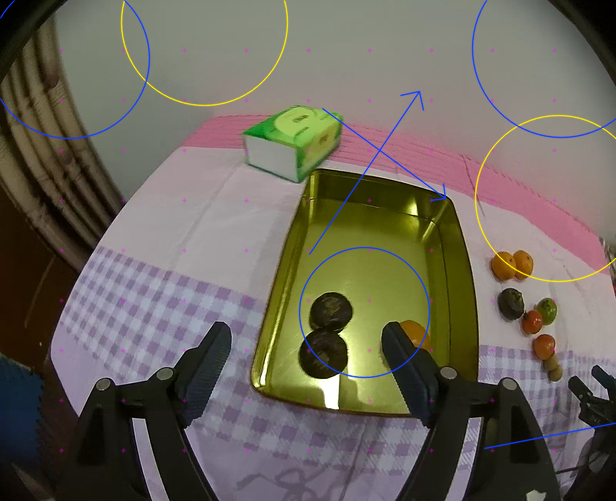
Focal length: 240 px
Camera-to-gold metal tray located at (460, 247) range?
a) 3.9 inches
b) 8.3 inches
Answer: b)
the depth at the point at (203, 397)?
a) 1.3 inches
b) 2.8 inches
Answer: b)
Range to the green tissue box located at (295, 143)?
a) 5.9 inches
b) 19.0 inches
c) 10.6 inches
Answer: c)
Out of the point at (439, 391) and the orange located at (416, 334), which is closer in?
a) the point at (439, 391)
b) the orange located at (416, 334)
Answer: a)
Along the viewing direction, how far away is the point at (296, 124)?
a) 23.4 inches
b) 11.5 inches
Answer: b)
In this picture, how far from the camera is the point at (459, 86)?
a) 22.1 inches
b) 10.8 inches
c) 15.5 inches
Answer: b)
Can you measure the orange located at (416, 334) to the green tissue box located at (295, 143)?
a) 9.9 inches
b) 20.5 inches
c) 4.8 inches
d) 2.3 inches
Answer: a)
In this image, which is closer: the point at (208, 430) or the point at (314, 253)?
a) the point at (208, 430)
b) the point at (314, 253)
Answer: a)
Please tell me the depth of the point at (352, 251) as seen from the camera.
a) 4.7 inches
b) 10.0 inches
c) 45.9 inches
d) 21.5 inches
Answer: b)
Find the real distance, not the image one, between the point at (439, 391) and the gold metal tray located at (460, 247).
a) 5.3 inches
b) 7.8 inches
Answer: b)
